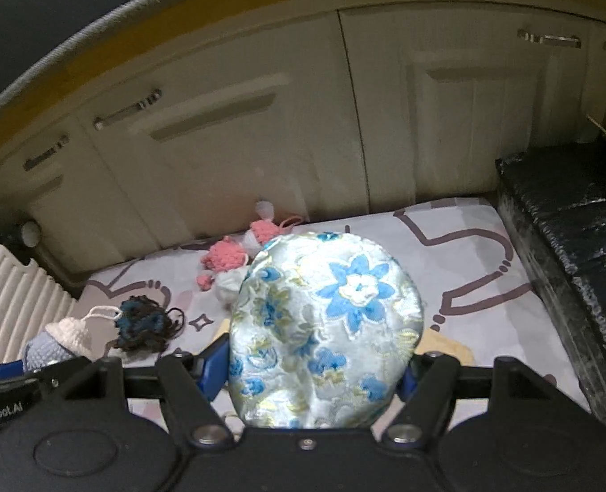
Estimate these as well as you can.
Operator: Give the depth of the satin pouch at column 326, row 327 relative to the camera. A rough figure will do.
Robot: 10 cm
Operator: am i right that the spot at column 329, row 4 is further from camera than the spot at column 94, row 337
Return a boolean.
Robot: False
Operator: How far are the spot at column 219, row 16 and the satin pouch at column 326, row 327 from each other? A rough figure will do.
Robot: 30 cm
Operator: So how far away from us is the spot at column 219, row 16 in this picture? A rough figure will do.
Robot: 25 cm
